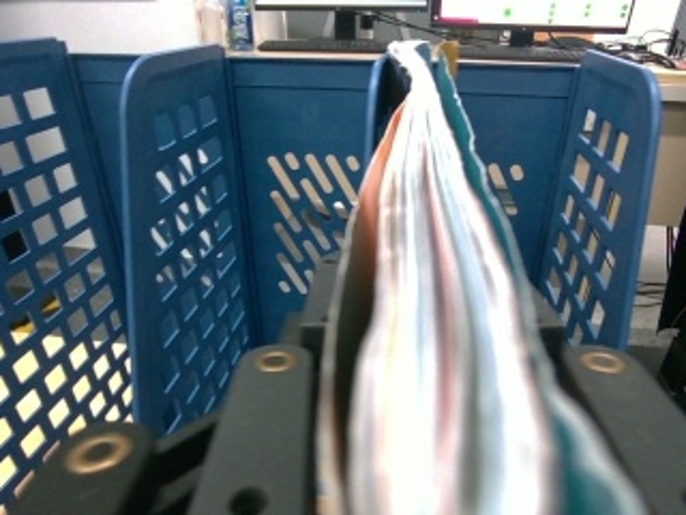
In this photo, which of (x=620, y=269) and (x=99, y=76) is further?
(x=99, y=76)

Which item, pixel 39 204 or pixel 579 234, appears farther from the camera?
pixel 39 204

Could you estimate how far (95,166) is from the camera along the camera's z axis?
0.854ft

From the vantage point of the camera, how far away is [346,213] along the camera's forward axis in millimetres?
254

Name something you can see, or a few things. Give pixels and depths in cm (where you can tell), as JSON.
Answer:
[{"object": "blue file rack", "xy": [24, 267], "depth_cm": 22.5}, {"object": "magazine", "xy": [442, 247]}]

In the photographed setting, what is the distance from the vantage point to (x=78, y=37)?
1.343m

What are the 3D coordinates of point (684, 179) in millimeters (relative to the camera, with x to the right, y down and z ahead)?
(970, -222, 1258)

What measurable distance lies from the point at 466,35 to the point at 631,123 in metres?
1.628

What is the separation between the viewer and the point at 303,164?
9.65 inches

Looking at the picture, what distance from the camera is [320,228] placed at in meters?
0.262

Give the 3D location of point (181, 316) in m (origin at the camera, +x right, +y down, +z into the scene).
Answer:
(-0.069, 0.025, 0.204)

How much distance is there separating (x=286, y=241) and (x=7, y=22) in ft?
5.122

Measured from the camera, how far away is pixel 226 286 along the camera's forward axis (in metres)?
0.248

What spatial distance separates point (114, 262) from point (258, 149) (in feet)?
0.379

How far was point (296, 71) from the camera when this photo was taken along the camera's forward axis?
22.3cm

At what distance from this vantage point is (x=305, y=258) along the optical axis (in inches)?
10.74

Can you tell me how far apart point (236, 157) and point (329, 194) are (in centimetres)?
5.1

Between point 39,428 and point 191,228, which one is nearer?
point 191,228
